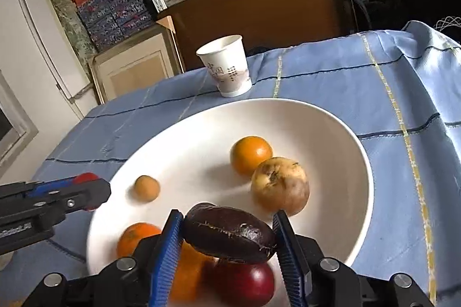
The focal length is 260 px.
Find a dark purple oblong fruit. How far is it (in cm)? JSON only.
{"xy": [226, 232], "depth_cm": 9.8}
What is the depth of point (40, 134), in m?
1.17
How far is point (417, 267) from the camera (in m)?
0.12
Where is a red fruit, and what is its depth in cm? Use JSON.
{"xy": [244, 286], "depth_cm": 13.0}
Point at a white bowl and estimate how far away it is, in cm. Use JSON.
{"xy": [187, 156], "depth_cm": 29.8}
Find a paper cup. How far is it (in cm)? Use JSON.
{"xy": [223, 57], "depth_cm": 35.5}
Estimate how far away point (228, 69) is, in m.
0.37
